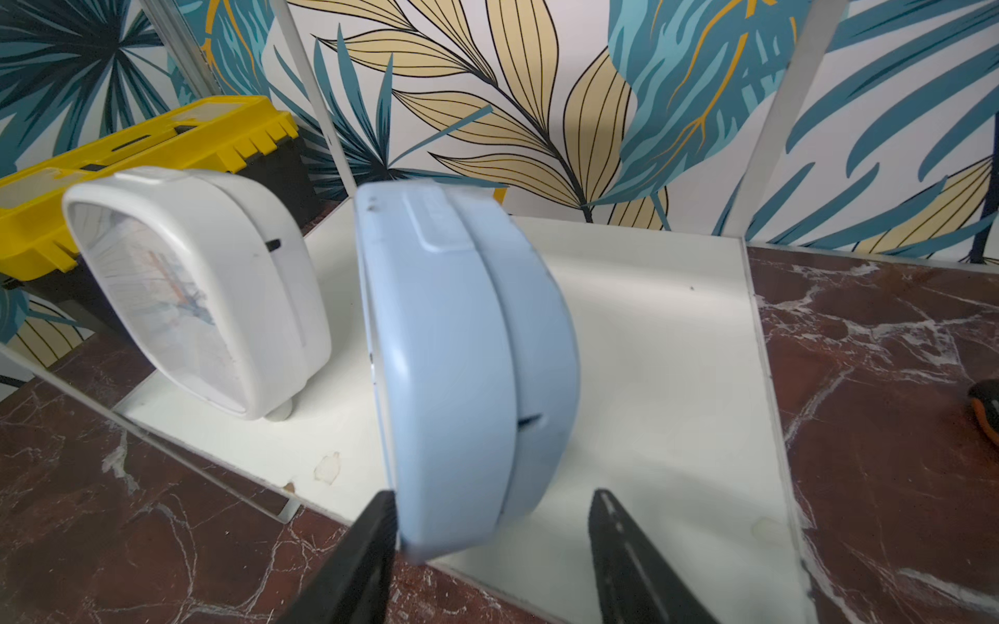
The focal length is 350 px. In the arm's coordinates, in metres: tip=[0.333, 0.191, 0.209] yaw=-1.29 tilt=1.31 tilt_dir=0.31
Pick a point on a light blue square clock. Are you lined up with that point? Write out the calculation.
Light blue square clock: pixel (464, 351)
Spot straight below the gripper: (493, 507)
Offset right in the image: about -0.001 m
Offset up in the image: about 0.009 m
Image right, in the arm's axes = (cos(yaw), sin(yaw)) = (cos(-1.29), sin(-1.29)) = (0.277, -0.961)
Image up, in the arm's axes = (-sin(yaw), cos(yaw)) = (0.961, 0.277)
Move = offset right * image right + offset up * image up = -0.001 * (0.277, -0.961) + 0.009 * (0.961, 0.277) = (0.008, 0.003) m
New position = tip + move = (0.333, 0.191) + (0.008, 0.003) = (0.341, 0.194) m
Length of the move = sqrt(0.008^2 + 0.003^2) = 0.009 m
Lined up (within 0.02 m)? 0.009 < 0.02, so yes
